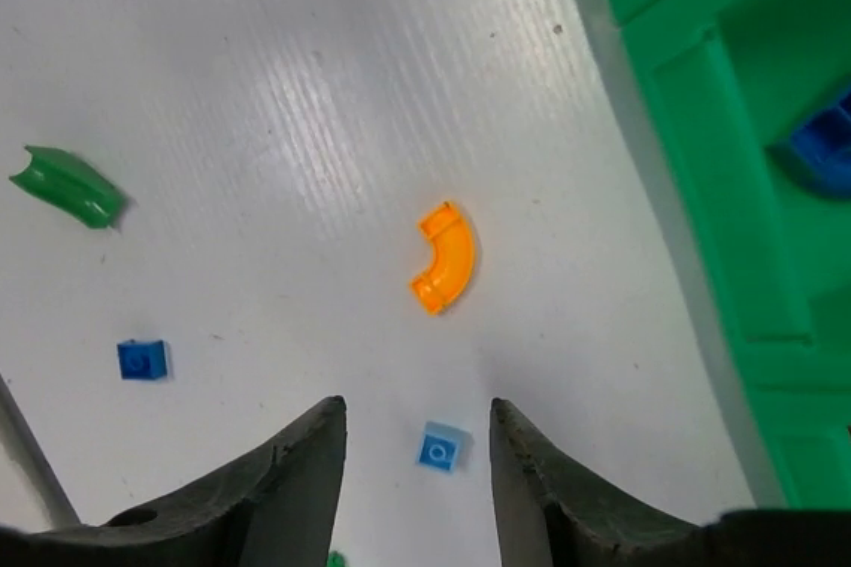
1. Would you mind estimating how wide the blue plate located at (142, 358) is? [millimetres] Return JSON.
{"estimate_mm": 20}
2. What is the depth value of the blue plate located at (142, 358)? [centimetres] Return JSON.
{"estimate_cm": 24.8}
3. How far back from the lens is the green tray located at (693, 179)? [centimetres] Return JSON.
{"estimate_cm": 17.8}
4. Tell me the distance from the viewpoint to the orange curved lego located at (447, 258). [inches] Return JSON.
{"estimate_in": 8.7}
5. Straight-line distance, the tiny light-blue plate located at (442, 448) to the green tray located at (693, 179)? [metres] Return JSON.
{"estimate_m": 0.133}
